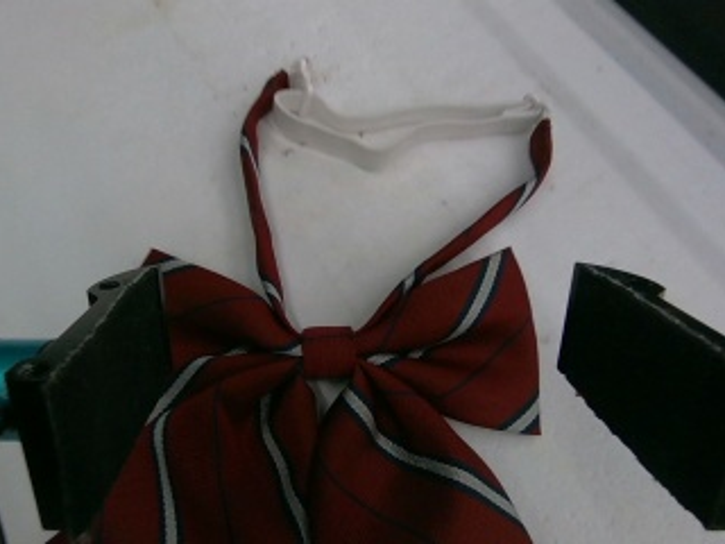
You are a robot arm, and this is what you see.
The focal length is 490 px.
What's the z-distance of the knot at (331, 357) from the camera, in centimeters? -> About 15 cm.
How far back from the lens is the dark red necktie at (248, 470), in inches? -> Estimated at 5 in.
